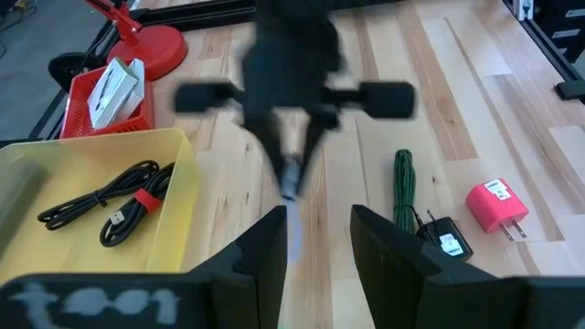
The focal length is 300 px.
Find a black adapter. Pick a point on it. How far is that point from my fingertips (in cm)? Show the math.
Where the fingertips would meet: pixel (322, 219), depth ≈ 11.0 cm
Black adapter: pixel (440, 232), depth ≈ 26.9 cm
Forward = object depth − fingertip depth = 26.9 − 11.0 = 15.9 cm
Right of the fingertips ≈ 12.3 cm
Down from the fingertips ≈ 4.1 cm
Distance = √(forward² + right² + down²) = √(15.9² + 12.3² + 4.1²) = 20.5 cm
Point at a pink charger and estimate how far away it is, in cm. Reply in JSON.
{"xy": [498, 209], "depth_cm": 27.1}
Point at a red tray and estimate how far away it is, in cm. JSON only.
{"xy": [78, 128], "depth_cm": 40.3}
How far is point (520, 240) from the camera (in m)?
0.28
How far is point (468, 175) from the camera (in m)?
0.33
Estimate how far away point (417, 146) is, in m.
0.36
